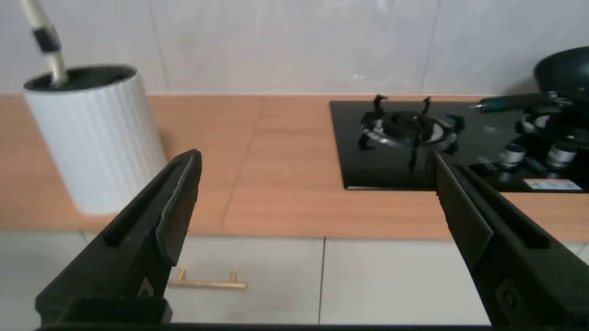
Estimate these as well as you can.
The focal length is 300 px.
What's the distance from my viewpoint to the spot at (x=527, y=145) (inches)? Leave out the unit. 24.5
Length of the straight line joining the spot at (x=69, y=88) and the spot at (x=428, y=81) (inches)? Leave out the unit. 33.9
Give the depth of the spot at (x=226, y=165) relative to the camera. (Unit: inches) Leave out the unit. 22.7
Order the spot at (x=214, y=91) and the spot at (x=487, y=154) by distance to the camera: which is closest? spot at (x=487, y=154)
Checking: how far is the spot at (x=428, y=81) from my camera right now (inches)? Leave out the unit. 34.8
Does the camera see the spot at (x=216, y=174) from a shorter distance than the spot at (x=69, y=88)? nope
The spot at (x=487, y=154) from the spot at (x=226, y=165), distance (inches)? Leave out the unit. 20.4
